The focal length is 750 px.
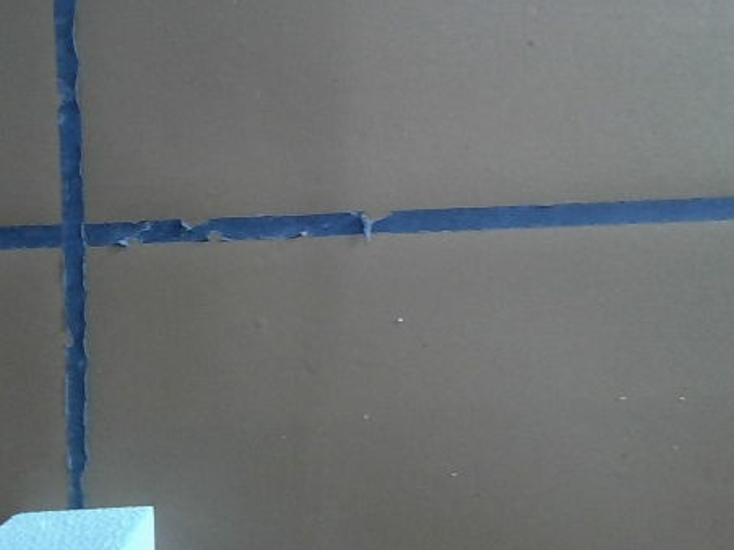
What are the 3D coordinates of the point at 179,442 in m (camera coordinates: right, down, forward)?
(-0.089, 0.079, 0.359)

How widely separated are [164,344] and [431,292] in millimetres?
129

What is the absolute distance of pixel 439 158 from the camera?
36.0cm

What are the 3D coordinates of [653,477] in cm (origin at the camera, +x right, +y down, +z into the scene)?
(13.7, 9.7, 37.2)

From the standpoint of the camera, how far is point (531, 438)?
368 mm

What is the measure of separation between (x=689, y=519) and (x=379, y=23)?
0.281 m

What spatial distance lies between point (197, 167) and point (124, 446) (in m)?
0.137

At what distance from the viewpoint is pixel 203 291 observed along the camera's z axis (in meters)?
0.357

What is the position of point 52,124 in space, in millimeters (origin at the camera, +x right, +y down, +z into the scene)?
(-150, -72, 349)

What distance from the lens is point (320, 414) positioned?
0.362m

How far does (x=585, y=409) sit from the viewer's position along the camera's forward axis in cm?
36.9

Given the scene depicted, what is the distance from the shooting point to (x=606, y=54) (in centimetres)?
36.3

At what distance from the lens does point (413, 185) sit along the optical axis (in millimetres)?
360

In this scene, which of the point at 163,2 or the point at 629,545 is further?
the point at 629,545

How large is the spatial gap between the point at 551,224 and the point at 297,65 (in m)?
0.144

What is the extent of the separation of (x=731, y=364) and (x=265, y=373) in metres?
0.224

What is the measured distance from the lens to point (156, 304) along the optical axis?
14.00 inches

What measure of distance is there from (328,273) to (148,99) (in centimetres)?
12.0

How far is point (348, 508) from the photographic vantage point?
1.195ft
